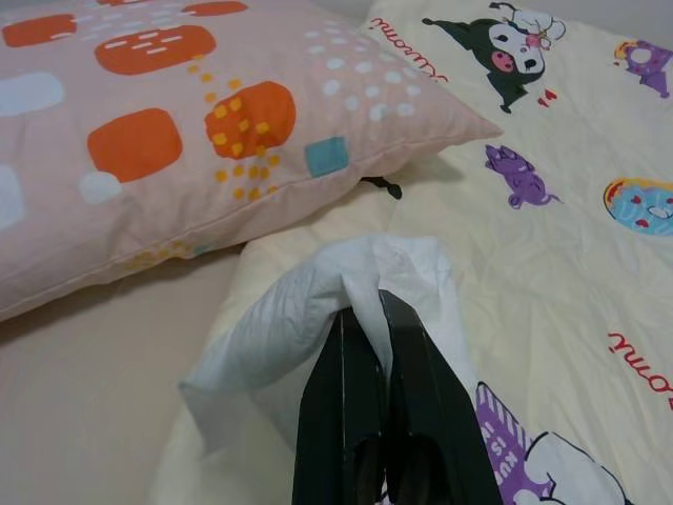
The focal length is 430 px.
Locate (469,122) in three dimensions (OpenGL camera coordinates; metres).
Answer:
(0.119, 0.114, -0.375)

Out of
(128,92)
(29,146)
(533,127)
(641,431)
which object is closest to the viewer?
(29,146)

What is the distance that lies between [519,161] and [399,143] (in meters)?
0.264

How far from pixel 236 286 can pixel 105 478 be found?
0.543 feet

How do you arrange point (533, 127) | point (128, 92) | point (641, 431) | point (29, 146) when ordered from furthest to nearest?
point (533, 127)
point (641, 431)
point (128, 92)
point (29, 146)

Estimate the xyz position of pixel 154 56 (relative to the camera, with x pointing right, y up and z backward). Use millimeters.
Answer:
(-149, 157, -337)

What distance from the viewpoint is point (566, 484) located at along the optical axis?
12.70 inches

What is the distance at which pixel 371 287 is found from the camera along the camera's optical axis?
0.090m

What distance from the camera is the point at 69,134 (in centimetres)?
28.9

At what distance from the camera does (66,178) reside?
28.1 centimetres

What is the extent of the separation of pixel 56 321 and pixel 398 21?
62.1cm

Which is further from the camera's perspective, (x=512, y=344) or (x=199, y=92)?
(x=512, y=344)

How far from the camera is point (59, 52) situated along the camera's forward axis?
1.099ft

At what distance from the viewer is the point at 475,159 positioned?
0.511m

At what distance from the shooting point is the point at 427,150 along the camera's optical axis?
382 millimetres

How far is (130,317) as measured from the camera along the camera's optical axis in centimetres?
36.3

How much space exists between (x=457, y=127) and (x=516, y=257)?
16.0cm

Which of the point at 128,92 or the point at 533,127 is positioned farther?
the point at 533,127

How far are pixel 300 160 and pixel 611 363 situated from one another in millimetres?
345

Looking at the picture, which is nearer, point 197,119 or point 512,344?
point 197,119

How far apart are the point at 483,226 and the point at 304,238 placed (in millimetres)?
201

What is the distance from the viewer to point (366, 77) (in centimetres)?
34.8

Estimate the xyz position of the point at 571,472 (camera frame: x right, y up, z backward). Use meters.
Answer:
(0.185, -0.177, -0.328)
